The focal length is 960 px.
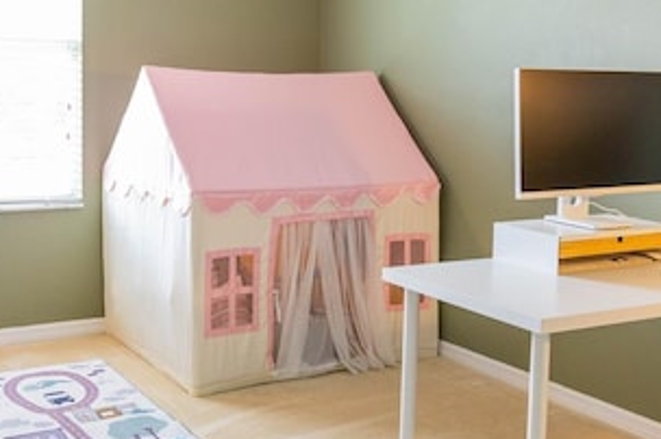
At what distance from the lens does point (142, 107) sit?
13.8 ft

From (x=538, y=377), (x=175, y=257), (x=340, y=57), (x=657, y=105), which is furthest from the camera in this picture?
(x=340, y=57)

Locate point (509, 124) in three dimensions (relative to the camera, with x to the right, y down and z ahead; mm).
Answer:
(760, -406, 4127)

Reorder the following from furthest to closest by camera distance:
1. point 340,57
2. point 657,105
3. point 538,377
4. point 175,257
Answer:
point 340,57 → point 175,257 → point 657,105 → point 538,377

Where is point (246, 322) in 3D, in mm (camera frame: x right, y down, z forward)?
(-349, 424, 3995)

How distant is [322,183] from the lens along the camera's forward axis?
4.09 metres

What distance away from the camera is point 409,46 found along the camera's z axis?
15.3 ft

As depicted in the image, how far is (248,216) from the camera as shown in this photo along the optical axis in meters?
3.91

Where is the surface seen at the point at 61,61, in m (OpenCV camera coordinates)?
(-1.30, -0.76, 4.52)

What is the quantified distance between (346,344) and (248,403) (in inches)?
23.0

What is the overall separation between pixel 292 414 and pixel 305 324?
0.50 metres

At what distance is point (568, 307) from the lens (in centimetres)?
243

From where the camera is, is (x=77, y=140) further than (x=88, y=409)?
Yes

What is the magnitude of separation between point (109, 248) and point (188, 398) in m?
1.08

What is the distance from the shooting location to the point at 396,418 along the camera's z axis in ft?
12.3

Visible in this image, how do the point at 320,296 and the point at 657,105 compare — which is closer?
the point at 657,105

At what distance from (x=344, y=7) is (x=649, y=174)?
234cm

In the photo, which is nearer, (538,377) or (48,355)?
(538,377)

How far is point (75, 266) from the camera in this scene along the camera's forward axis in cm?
469

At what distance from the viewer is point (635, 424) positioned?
3684mm

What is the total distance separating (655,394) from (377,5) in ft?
7.61

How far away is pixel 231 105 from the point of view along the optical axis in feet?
13.9

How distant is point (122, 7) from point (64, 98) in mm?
547
